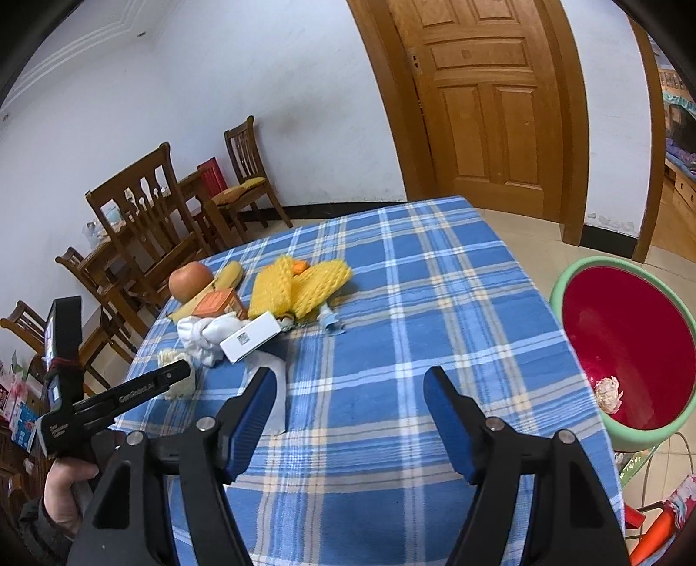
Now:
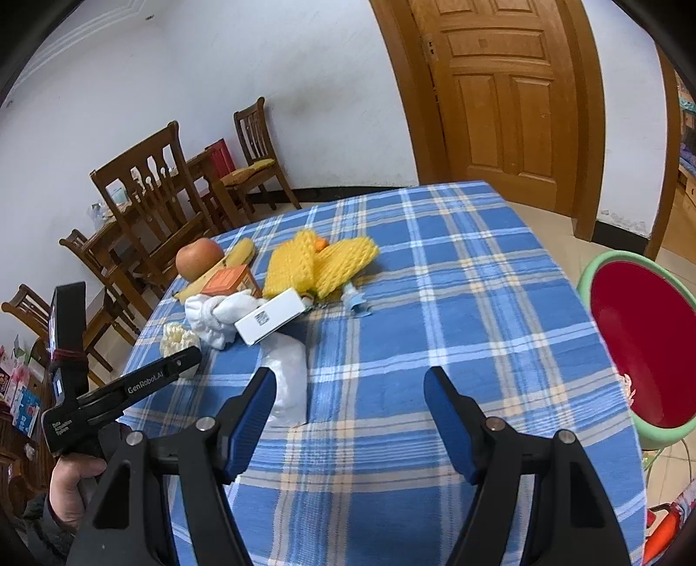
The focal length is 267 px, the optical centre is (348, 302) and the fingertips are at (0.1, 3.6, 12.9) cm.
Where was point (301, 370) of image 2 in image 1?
[281, 384]
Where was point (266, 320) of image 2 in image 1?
[247, 340]
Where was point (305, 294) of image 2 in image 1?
[285, 315]
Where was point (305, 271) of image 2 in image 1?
[283, 295]
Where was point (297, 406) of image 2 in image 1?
[277, 416]
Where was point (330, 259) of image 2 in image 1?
[308, 282]
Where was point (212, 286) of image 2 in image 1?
[202, 308]
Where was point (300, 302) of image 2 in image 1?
[277, 324]
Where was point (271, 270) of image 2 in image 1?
[255, 292]
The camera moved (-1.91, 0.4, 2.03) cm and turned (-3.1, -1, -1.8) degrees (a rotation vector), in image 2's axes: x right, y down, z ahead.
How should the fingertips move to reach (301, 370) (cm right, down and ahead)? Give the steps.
Same point in image 1: (281, 384)
Lens distortion: too large to triangulate
Estimated depth: about 18.9 cm
Right of the camera: about -3.5 cm
Down from the camera: about 4.9 cm
From the fingertips = (right, down, depth) - fingertips = (-3.5, 4.9, 18.9) - (0.1, 3.6, 12.9) = (-3.6, 1.3, 6.0) cm
Is that point where the fingertips would close? no
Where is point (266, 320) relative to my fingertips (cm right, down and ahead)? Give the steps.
Same point in image 1: (247, 340)
Lens distortion: too large to triangulate
Estimated depth: about 17.6 cm
Right of the camera: about -5.6 cm
Down from the camera: about 1.2 cm
From the fingertips = (right, down, depth) - fingertips = (-5.6, 1.2, 17.6) - (0.1, 3.6, 12.9) = (-5.7, -2.4, 4.7) cm
Is that point where the fingertips would close? no
